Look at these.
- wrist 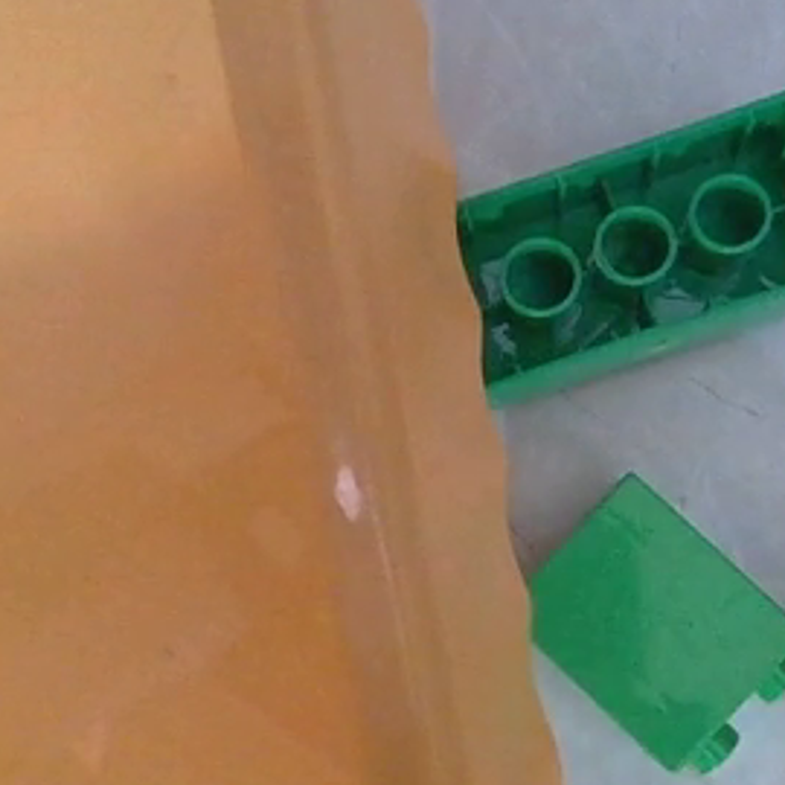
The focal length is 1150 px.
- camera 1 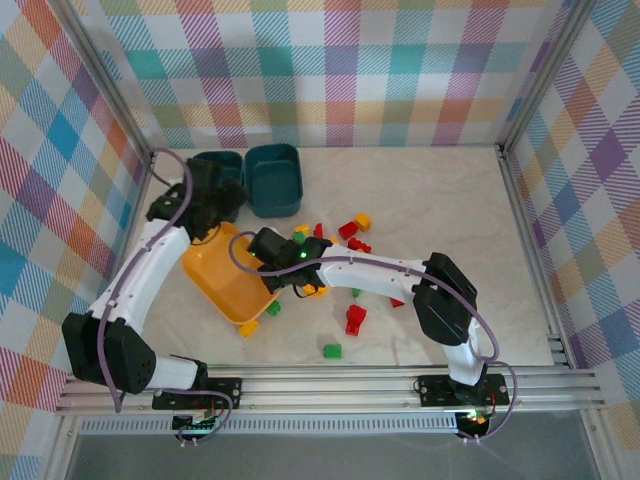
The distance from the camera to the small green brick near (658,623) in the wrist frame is 183mm.
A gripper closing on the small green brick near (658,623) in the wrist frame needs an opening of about 38mm.
